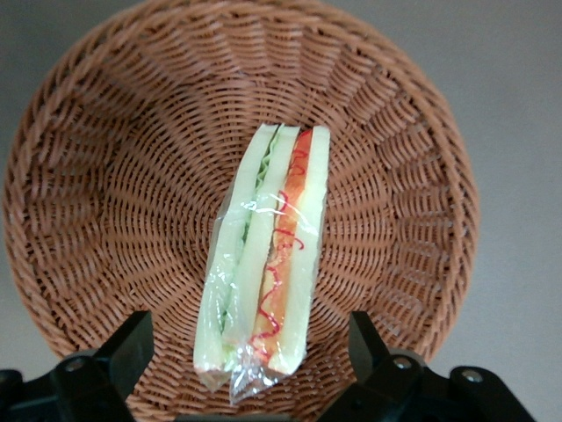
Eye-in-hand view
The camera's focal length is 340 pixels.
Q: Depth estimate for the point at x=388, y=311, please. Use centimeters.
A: 24.6
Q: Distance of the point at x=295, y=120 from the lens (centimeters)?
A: 22.6
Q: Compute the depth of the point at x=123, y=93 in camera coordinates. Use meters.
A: 0.209
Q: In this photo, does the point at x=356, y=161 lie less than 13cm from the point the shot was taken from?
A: No
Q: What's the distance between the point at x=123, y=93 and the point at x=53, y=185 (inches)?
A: 2.9
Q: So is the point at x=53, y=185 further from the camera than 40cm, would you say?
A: No
